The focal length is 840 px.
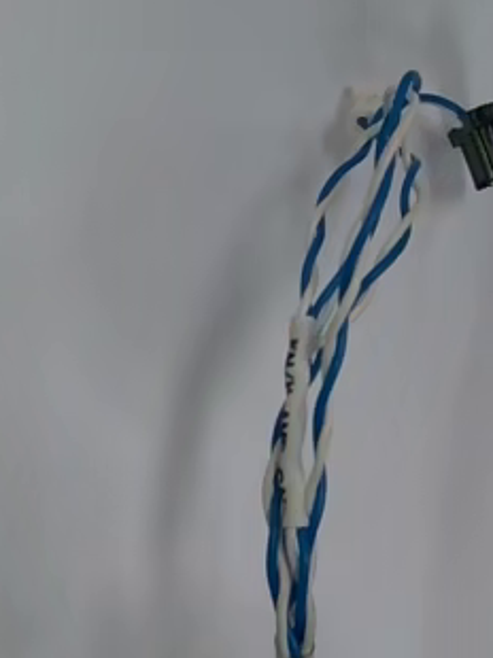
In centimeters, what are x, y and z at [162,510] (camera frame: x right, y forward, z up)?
(-1.4, 14.4, -3.1)

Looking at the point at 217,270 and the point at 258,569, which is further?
the point at 258,569

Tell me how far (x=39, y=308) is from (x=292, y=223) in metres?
0.04

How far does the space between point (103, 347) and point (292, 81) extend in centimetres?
4.9

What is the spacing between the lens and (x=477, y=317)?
138mm

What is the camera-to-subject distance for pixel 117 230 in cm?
12.6

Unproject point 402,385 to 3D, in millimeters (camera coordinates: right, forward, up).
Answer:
(26, 141, -10)

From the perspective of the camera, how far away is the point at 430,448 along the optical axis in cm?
14.6

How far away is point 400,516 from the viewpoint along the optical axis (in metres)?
0.15

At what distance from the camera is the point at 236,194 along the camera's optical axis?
4.96 inches

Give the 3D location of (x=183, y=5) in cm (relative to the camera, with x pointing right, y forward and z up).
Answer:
(-0.9, 11.6, 4.5)

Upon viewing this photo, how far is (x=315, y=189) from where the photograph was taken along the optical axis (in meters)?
0.13

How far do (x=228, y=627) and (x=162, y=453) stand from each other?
0.127 ft

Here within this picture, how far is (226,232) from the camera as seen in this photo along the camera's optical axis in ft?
0.42

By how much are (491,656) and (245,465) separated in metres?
0.07

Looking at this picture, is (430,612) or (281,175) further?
(430,612)

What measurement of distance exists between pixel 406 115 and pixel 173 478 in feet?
0.23

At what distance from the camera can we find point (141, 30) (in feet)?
0.38

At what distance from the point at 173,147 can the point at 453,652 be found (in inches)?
4.43

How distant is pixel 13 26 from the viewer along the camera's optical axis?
0.374 ft
